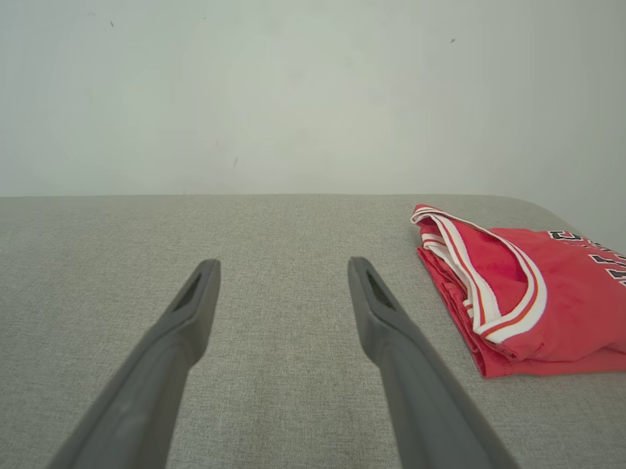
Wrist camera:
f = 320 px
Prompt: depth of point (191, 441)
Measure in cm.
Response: 17.5cm

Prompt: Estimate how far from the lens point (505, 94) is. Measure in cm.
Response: 58.3cm

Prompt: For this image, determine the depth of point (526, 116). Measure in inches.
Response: 23.6in

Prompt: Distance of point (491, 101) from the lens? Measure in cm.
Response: 58.9cm

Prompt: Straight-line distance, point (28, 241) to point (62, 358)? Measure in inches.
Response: 8.2in

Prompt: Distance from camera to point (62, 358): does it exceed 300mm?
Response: Nope

